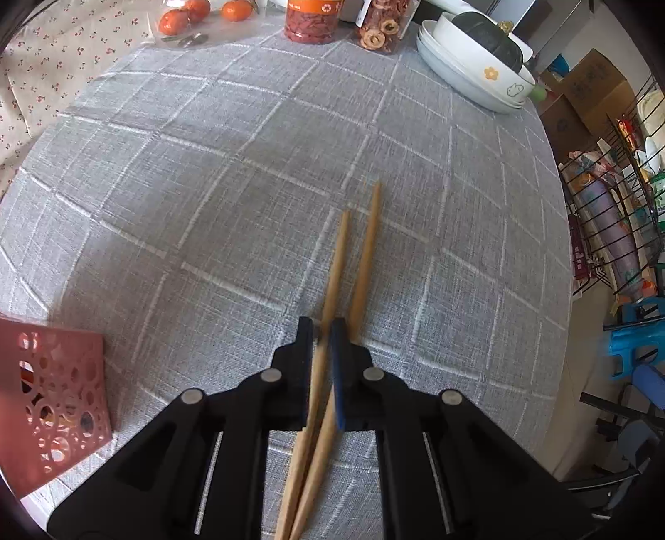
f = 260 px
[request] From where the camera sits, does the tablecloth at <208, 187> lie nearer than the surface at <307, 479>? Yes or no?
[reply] No.
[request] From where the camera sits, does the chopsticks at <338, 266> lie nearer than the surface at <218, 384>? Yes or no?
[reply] No.
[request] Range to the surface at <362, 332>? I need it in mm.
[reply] About 132 millimeters.
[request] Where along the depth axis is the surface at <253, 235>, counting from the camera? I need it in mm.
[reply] About 134 millimeters.
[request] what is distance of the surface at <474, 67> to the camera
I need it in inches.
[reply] About 7.0 inches.
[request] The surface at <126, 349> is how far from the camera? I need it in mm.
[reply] About 103 millimeters.
